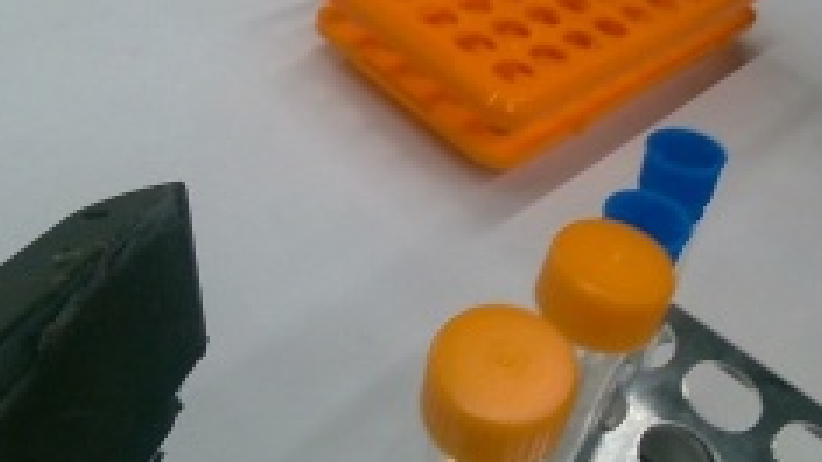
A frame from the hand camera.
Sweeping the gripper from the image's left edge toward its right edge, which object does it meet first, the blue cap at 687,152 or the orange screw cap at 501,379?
The orange screw cap.
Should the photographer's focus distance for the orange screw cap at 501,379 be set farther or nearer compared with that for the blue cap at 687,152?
Nearer.
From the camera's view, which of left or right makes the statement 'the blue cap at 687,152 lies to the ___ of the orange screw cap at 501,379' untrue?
Left.
